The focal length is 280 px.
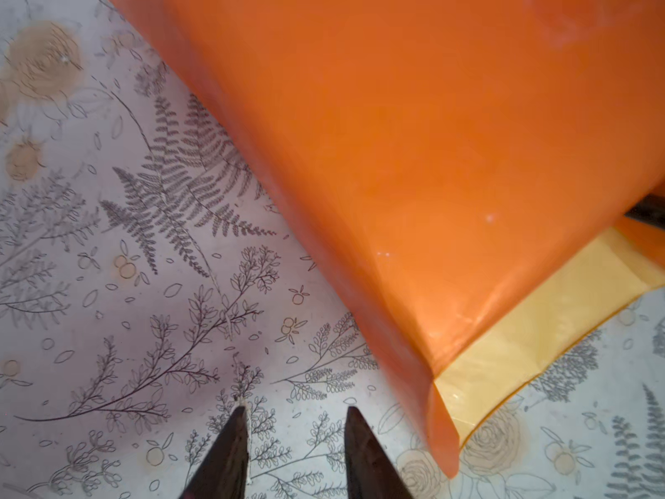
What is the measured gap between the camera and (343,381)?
0.15 metres

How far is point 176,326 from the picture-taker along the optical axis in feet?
0.46

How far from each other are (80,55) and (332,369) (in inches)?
8.73

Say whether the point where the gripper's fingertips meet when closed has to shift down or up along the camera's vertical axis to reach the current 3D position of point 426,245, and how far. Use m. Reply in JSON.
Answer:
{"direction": "up", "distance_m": 0.055}

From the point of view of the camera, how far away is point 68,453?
127 mm

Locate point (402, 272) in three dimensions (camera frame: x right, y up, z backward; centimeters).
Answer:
(1.8, -0.6, -7.7)

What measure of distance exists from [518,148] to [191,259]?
0.15 meters

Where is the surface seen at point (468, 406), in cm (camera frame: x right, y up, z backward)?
(7.1, -7.8, -15.5)

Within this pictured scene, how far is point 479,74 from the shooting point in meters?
0.09

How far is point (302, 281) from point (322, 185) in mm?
84

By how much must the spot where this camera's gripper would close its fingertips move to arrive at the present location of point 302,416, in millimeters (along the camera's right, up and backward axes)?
(-4, -29, -54)

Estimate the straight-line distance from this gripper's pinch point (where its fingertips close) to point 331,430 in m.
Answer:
0.07

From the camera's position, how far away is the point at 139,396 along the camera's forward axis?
0.443ft

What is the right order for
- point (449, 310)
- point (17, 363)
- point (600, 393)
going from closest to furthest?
point (449, 310) → point (17, 363) → point (600, 393)

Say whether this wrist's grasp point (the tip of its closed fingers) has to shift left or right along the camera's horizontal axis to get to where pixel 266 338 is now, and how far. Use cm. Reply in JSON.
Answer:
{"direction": "left", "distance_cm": 2.4}

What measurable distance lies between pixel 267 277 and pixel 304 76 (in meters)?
0.10

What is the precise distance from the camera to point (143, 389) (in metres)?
0.14

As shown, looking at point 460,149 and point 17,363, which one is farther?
point 17,363

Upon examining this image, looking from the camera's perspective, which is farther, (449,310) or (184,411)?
(184,411)

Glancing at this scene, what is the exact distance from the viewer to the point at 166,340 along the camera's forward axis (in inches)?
5.51

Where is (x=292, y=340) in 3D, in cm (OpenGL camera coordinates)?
(-2.2, -4.7, -14.9)

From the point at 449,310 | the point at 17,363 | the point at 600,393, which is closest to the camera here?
the point at 449,310

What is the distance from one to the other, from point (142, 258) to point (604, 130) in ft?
0.63

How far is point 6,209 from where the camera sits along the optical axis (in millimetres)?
136

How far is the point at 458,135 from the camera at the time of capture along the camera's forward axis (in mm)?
83

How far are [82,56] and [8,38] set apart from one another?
0.04 m
